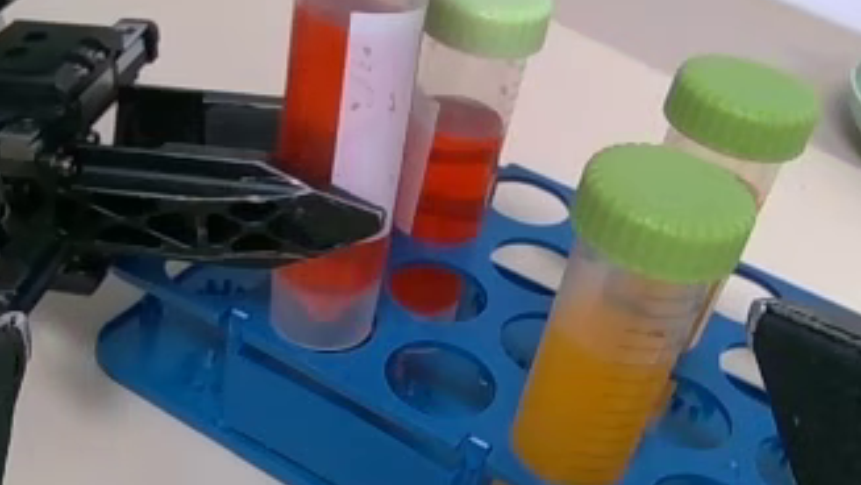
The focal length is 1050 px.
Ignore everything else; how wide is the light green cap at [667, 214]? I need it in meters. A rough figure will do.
About 0.03m
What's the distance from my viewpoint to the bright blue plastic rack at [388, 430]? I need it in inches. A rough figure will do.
About 11in
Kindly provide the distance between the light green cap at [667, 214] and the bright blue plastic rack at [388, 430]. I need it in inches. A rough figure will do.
About 4in
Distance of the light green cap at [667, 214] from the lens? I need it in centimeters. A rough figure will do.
About 20cm
